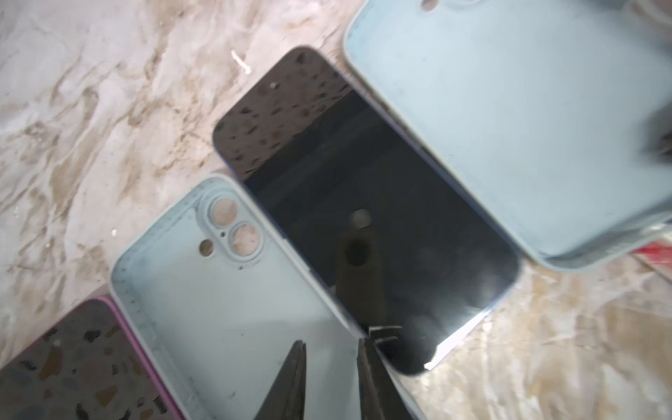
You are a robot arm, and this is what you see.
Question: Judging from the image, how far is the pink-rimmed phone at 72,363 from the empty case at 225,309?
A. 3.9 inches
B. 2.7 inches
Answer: B

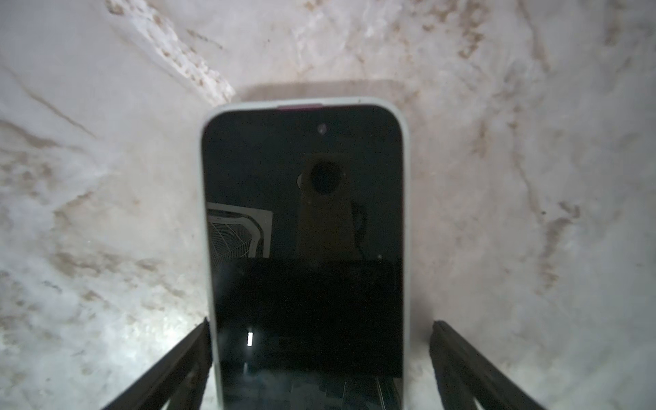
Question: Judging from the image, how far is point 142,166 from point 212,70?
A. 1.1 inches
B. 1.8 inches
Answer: B

